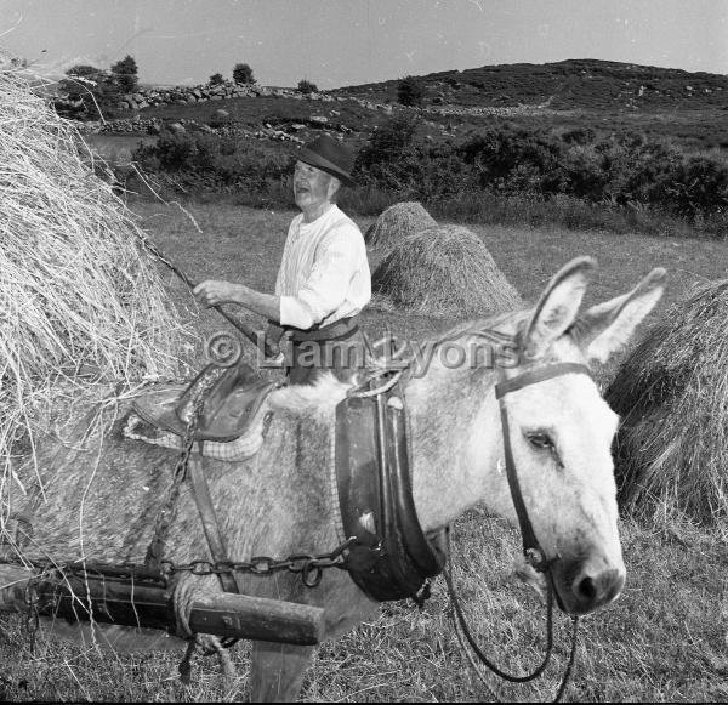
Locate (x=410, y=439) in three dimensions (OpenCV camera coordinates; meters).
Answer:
(0.15, 0.28, 2.34)

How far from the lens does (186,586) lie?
2.33m

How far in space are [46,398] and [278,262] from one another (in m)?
15.4

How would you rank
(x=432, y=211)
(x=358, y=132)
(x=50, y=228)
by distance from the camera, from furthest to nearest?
(x=358, y=132), (x=432, y=211), (x=50, y=228)

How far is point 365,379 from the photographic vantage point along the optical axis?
2.52 meters

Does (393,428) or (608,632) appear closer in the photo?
(393,428)

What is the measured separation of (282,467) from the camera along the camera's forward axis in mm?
2461

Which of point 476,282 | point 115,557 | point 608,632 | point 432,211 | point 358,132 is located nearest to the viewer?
point 115,557

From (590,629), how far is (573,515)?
2392 mm

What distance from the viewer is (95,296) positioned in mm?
3381

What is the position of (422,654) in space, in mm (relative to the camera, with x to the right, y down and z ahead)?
(311, 1599, 3826)

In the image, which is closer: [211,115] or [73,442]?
[73,442]

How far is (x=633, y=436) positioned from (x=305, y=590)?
4.02m

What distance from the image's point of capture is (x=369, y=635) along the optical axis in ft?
13.0

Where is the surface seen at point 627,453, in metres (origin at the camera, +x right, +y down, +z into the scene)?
(2.07, 0.79, 5.68)

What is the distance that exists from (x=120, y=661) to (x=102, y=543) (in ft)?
4.65

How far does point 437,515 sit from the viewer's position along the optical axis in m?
2.34

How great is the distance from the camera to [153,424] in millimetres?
2623

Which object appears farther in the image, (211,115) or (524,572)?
(211,115)

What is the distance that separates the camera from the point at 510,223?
86.9 ft

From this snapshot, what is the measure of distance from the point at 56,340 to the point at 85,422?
17.6 inches

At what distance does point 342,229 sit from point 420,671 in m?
2.33

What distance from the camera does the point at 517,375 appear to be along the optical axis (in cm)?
215
